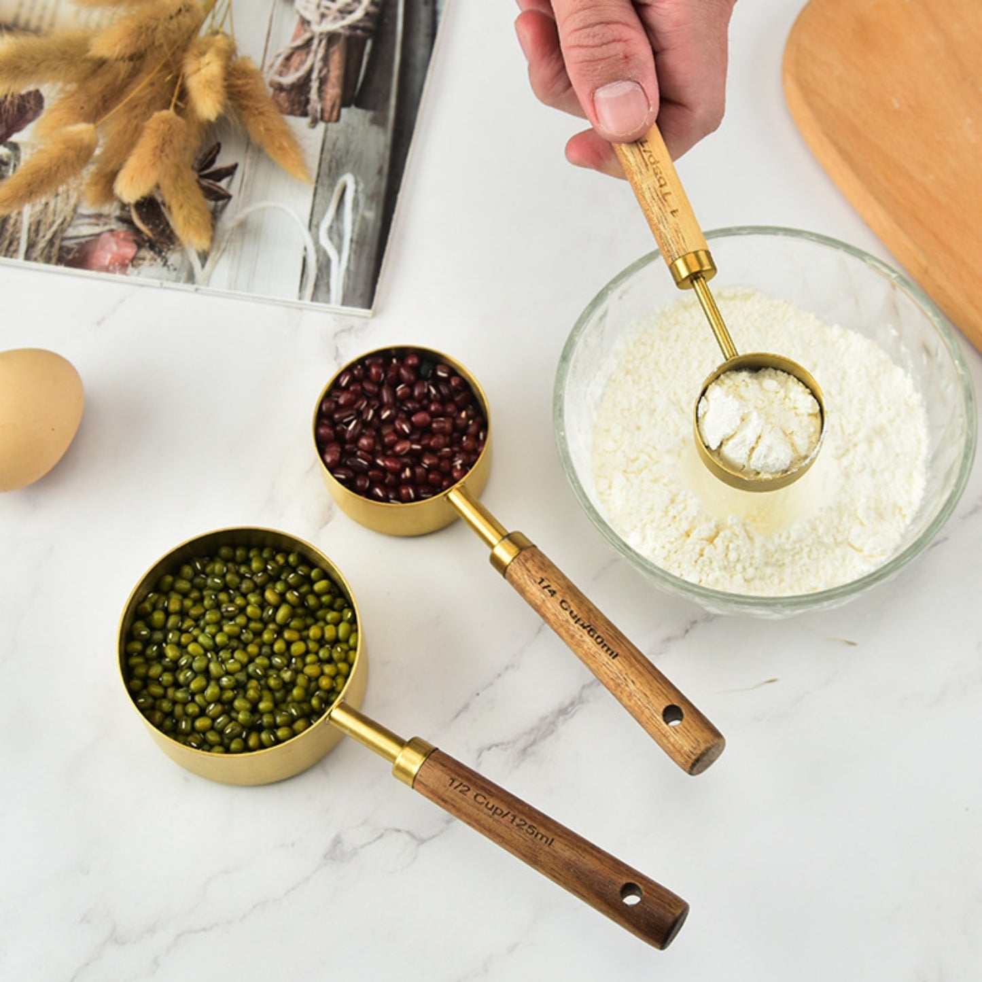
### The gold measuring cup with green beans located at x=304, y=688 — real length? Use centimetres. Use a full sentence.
Judging from the image, the gold measuring cup with green beans located at x=304, y=688 is about 18.5 cm long.

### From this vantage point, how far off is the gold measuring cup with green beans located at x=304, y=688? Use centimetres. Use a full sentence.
Along the camera's viewing axis, the gold measuring cup with green beans located at x=304, y=688 is 45.9 cm out.

